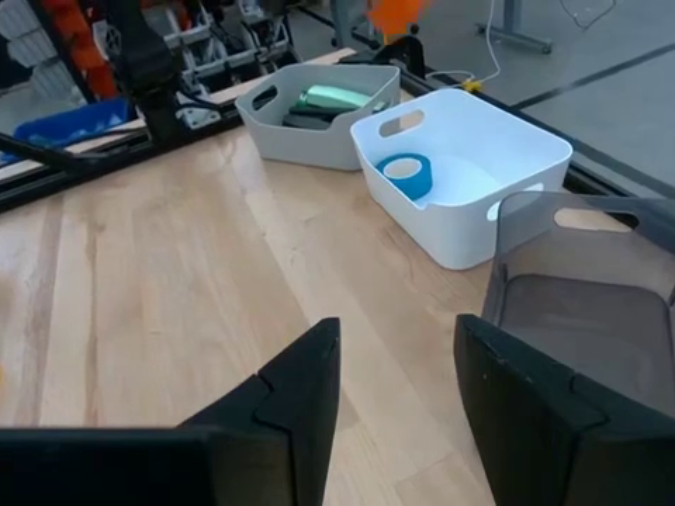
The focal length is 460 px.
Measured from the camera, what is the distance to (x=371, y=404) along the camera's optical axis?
0.332m

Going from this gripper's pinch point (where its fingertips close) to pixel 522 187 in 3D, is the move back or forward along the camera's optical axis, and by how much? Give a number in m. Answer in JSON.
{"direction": "forward", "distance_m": 0.253}

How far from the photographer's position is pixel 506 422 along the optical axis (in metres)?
0.076

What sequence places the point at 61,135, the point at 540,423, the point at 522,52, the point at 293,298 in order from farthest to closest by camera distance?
the point at 522,52 → the point at 61,135 → the point at 293,298 → the point at 540,423

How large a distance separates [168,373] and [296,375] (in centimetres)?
35.9

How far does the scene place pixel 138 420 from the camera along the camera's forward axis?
0.363m

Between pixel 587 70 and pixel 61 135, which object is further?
pixel 587 70

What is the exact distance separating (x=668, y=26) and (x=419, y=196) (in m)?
3.440

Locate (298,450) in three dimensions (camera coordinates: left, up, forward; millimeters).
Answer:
(5, -27, 61)

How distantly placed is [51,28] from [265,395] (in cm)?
292.5

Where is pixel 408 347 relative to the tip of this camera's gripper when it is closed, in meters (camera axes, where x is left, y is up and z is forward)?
(-0.043, -0.057, 0.254)

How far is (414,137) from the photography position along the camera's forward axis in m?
0.521

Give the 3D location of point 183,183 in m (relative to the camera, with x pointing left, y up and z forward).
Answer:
(0.215, 0.097, 0.639)

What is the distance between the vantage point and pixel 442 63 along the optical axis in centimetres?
311.1

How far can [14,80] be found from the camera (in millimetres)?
3428

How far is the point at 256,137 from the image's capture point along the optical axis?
0.613 meters

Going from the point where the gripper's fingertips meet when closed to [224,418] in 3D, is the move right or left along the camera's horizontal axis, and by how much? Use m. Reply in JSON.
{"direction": "left", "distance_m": 0.029}

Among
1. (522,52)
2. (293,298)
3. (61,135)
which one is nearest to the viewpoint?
(293,298)

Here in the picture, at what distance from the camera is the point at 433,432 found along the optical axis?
0.306 meters

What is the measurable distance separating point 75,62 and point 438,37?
8.252 feet

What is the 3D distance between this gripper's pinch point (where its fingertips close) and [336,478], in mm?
229

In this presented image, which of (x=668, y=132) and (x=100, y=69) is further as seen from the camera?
(x=100, y=69)

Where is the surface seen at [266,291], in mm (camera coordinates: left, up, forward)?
(69, -38, 444)

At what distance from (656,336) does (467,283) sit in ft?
0.476

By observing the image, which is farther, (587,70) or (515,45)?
(515,45)

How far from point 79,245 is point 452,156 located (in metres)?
0.472

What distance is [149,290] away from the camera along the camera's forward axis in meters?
0.479
